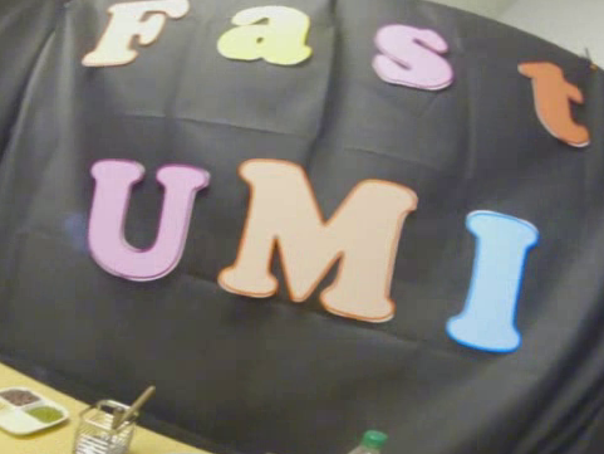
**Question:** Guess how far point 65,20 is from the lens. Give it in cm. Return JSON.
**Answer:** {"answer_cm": 101.9}

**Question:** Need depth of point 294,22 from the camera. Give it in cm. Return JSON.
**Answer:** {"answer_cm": 93.5}

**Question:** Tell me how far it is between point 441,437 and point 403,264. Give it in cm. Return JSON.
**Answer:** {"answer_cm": 39.8}

